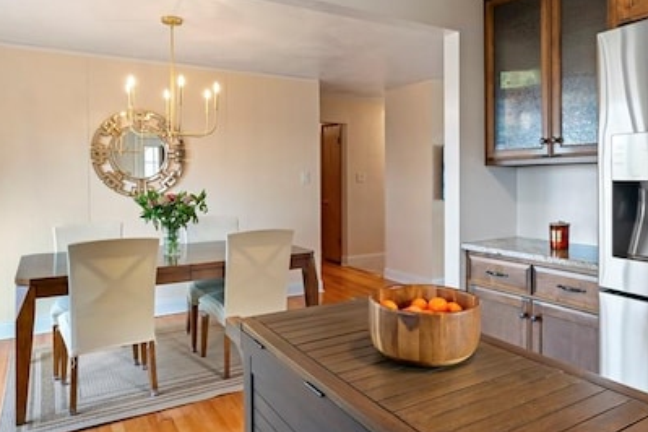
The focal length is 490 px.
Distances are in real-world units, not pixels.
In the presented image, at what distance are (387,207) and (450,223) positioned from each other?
10.9 feet

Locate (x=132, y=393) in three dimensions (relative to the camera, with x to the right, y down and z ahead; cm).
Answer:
(-114, 106, 311)

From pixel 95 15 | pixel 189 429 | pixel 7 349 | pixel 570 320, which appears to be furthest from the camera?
pixel 7 349

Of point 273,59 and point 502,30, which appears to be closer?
point 502,30

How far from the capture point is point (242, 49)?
160 inches

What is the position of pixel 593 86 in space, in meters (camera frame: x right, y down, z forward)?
(1.30, -0.62, 2.24)

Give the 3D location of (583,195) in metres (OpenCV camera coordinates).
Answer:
(1.46, -0.12, 2.65)

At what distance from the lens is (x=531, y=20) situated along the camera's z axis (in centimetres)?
251

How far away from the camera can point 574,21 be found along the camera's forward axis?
2.30m

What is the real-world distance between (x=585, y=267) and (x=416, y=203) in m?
3.57

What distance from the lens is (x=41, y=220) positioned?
425 cm

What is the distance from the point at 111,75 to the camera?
4.39 meters

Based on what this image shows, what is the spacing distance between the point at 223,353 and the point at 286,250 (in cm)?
104

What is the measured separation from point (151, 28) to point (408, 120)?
3155 millimetres

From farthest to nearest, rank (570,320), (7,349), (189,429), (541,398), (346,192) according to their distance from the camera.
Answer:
(346,192), (7,349), (189,429), (570,320), (541,398)

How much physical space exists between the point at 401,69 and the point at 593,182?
2624mm

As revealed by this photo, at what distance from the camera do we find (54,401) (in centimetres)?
301

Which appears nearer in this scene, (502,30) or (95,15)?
(502,30)

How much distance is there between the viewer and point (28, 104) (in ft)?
13.5

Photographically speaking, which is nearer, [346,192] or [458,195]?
[458,195]

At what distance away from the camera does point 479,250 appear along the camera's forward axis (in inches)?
105

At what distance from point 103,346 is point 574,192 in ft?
9.17

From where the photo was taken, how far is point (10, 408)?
2.97 metres
